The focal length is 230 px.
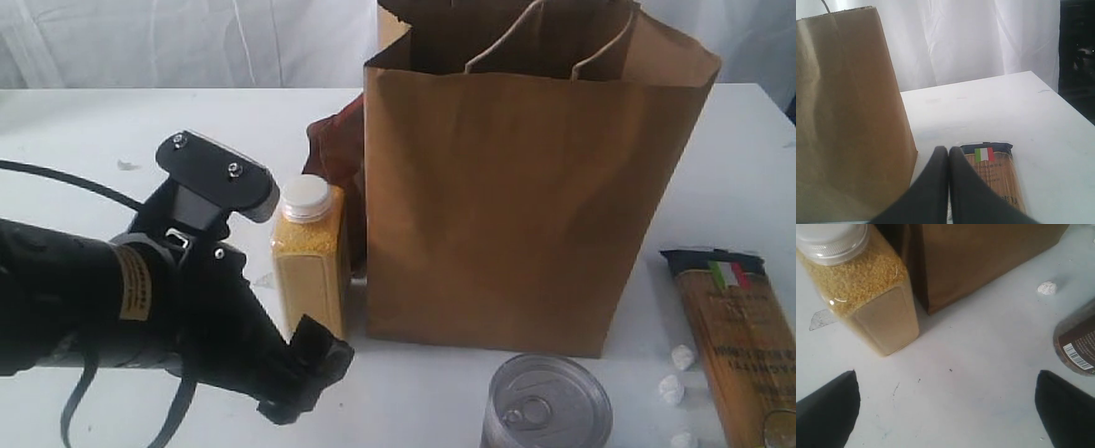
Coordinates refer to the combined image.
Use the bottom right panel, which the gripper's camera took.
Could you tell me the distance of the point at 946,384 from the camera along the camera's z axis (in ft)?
0.808

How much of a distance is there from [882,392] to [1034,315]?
199 millimetres

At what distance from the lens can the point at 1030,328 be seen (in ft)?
0.911

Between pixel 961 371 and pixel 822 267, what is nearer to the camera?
pixel 822 267

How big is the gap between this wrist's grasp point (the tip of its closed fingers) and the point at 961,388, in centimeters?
13.2

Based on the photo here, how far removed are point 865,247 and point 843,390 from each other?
0.080 m

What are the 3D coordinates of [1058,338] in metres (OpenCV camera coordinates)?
(0.116, 0.013, 0.237)

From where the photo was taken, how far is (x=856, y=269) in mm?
138

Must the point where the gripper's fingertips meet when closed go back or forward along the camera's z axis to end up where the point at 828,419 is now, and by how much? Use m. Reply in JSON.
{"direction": "back", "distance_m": 0.029}

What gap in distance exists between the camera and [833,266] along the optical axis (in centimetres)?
13.3

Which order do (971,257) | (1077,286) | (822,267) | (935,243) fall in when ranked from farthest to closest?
(1077,286), (971,257), (935,243), (822,267)

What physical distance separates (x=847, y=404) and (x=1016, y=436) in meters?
0.185

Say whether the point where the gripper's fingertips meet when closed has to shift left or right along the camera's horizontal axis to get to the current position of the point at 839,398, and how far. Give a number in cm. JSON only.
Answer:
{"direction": "left", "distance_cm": 4.6}

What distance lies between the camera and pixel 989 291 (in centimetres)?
29.6

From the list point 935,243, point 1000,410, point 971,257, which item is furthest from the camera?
point 1000,410

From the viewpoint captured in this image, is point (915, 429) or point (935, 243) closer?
point (935, 243)

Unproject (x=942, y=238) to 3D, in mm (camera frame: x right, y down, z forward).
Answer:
(-2, -62, 166)

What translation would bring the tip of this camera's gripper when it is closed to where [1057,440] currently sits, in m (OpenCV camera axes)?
(0.046, 0.017, -0.020)

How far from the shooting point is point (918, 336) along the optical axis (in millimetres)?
265

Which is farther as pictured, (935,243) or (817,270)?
(935,243)

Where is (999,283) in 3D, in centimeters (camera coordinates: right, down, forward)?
(7.1, -5.6, 30.2)

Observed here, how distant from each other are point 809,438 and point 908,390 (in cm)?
16.6

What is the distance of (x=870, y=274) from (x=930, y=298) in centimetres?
9.6

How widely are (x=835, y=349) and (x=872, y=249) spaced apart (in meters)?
0.155

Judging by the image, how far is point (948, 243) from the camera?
17.3cm

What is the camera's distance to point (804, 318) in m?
0.268

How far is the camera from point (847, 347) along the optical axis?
0.256 metres
